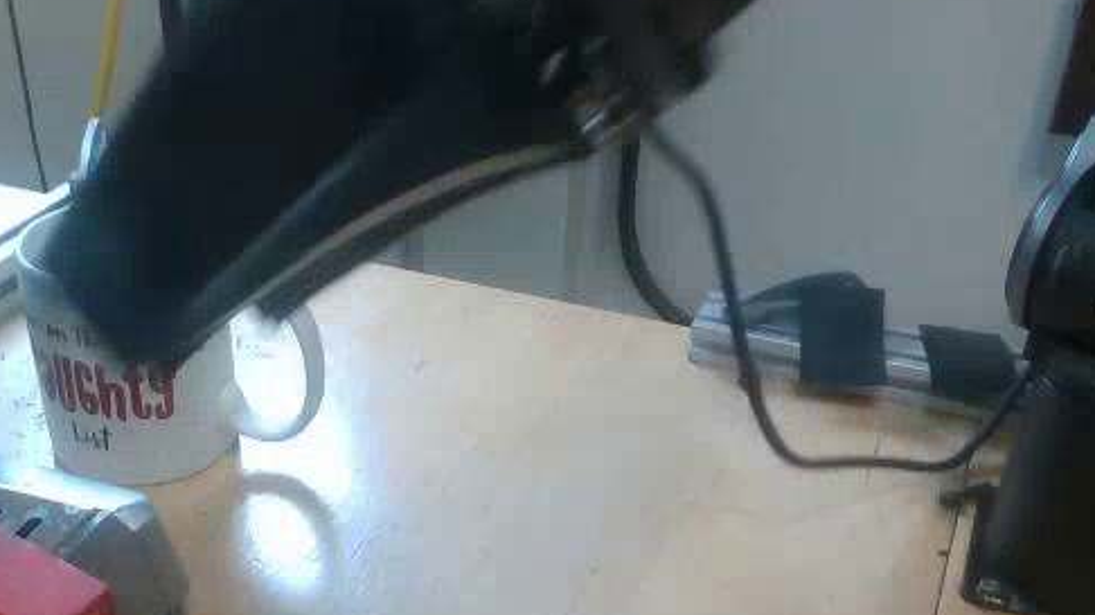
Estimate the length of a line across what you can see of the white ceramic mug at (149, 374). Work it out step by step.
Actual span: about 11.4 cm
Edges: (29, 328), (298, 431)
Apparent span = sqrt((298 - 29)^2 + (431 - 328)^2) = 288 px
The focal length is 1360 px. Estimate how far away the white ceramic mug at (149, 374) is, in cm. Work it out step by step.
Depth = focal length * actual span / apparent span = 1360 * 11.4 / 288 = 53.8 cm
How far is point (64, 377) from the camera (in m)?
0.546
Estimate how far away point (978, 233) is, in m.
1.423
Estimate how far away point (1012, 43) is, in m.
1.305
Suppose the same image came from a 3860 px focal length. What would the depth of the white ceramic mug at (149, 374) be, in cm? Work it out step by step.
Depth = focal length * actual span / apparent span = 3860 * 11.4 / 288 = 152.8 cm
